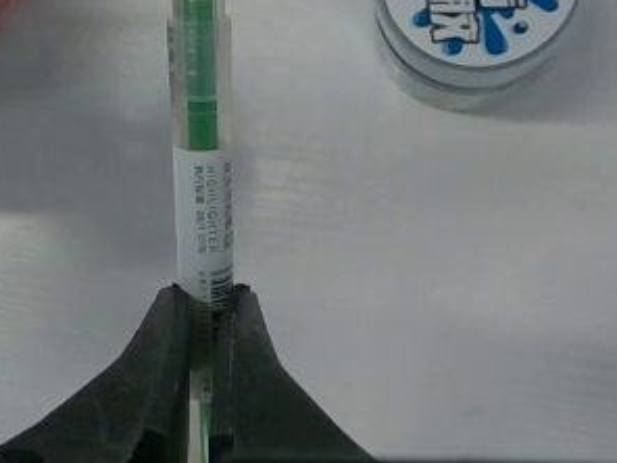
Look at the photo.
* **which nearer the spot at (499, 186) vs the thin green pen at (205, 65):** the thin green pen at (205, 65)
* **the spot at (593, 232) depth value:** 309 mm
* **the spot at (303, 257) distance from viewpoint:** 320 mm
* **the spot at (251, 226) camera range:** 323 mm
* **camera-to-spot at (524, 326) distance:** 312 mm
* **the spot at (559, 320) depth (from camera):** 310 mm
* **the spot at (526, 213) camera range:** 312 mm
